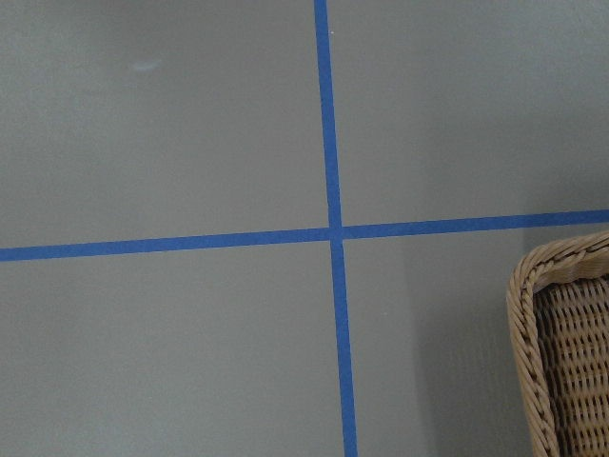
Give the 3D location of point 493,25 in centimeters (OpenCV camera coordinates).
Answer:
(15.2, -16.5, 35.5)

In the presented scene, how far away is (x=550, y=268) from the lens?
0.279 meters

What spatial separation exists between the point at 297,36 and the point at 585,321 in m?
0.312

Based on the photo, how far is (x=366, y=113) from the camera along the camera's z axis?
0.353m

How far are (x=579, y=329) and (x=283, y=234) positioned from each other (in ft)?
0.766

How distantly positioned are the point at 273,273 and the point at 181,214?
8.7 cm

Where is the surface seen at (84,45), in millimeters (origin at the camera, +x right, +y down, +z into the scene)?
(-180, -151, 359)

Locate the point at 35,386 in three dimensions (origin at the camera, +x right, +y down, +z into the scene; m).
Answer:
(-0.213, 0.123, 0.348)

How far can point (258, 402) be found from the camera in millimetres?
344

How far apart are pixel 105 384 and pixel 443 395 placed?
26.4 centimetres

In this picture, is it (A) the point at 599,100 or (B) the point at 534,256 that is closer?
(B) the point at 534,256

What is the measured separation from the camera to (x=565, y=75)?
35.2cm

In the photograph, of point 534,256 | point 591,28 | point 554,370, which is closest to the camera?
point 534,256

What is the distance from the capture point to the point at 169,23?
35.9cm

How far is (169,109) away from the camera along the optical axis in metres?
0.356

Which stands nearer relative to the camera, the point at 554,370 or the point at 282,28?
the point at 554,370

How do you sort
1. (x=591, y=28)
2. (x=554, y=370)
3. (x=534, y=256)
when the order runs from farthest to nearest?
(x=591, y=28) → (x=554, y=370) → (x=534, y=256)

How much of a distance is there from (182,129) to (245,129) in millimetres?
51

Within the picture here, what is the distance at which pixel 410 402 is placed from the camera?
13.33 inches

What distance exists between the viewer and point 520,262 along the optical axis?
0.280 metres

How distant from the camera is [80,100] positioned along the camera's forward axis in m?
0.357

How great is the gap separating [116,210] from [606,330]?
1.271 ft

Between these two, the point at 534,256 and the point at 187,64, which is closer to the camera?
the point at 534,256
